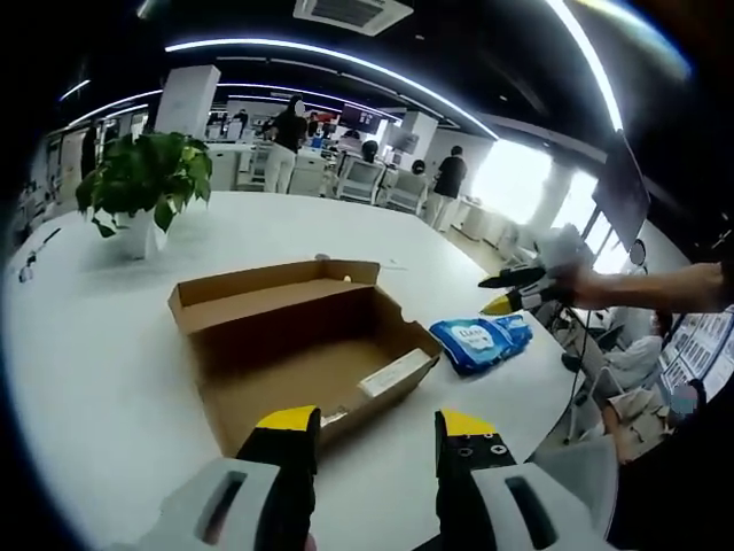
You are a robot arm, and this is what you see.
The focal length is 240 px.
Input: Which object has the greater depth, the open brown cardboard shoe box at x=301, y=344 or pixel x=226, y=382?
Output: the open brown cardboard shoe box at x=301, y=344
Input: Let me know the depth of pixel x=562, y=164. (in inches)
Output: roughly 115 inches
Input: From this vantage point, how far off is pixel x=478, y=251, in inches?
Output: roughly 145 inches
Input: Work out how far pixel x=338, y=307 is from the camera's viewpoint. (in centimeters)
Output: roughly 36 centimeters
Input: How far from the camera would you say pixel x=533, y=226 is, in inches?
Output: roughly 144 inches
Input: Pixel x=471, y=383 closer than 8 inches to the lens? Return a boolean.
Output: false
